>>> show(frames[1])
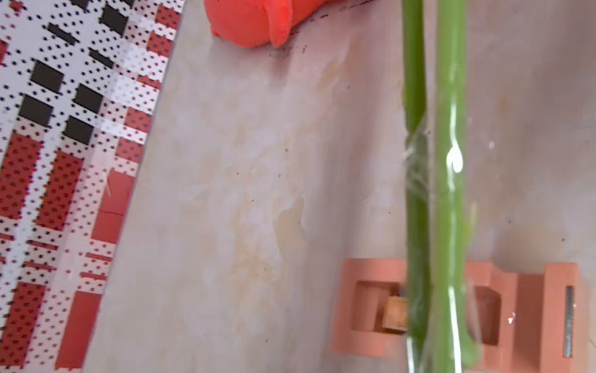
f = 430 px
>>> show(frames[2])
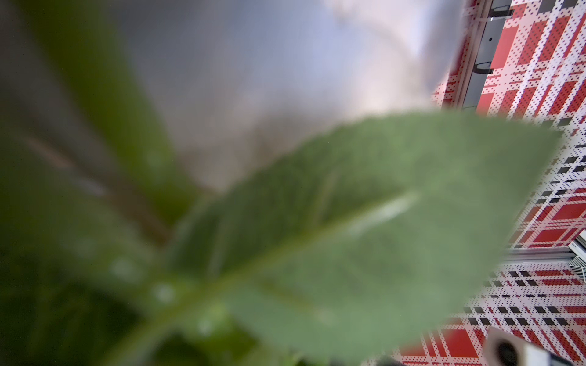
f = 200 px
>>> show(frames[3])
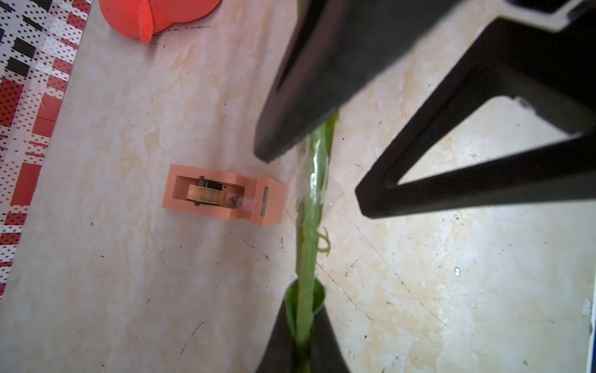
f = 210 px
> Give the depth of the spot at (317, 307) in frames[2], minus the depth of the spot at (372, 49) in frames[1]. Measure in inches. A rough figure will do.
-10 inches
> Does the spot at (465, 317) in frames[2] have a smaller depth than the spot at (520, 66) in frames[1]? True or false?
false
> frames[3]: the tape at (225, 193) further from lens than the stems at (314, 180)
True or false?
true
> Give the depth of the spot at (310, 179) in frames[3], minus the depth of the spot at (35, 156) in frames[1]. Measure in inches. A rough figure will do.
-16 inches
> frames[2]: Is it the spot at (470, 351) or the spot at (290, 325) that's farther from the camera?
the spot at (470, 351)
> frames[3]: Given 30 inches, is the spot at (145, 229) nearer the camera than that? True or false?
true
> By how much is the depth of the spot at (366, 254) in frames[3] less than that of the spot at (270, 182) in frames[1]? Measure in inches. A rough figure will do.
5 inches
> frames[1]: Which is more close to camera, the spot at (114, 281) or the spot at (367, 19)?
the spot at (367, 19)
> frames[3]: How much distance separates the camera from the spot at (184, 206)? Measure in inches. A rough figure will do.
~8 inches
